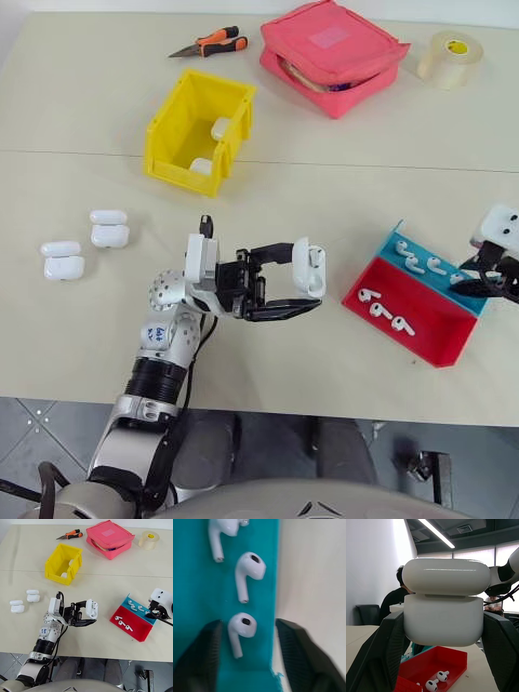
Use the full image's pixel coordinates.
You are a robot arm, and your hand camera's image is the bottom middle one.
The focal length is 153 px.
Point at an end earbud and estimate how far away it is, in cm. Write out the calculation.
Pixel: (240, 627)
Endpoints: (231, 645), (249, 615)
Apparent span = √((249 - 231)² + (645 - 615)²) = 35 px
Physical span ≈ 2.5 cm
Depth = focal length × physical span / apparent span = 153 × 2.5 / 35 = 10.9 cm
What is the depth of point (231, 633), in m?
0.108
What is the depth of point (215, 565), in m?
0.105
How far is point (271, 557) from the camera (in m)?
0.111
